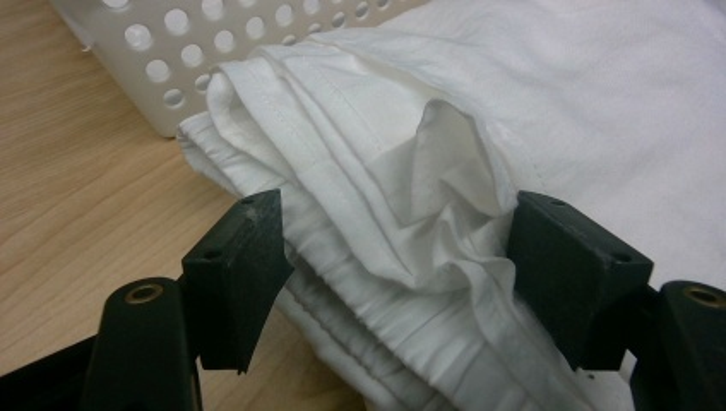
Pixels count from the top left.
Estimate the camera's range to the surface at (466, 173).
10.1 centimeters
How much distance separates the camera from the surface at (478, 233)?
9.9 centimeters
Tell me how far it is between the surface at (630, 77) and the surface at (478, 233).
17.2 centimeters
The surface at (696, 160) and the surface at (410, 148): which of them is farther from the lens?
The surface at (696, 160)
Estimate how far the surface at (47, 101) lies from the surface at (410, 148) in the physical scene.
19.8 centimeters
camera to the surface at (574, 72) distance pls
19.9 centimeters
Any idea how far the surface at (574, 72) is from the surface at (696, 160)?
7.1 centimeters
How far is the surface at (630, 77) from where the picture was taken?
20.1 centimeters
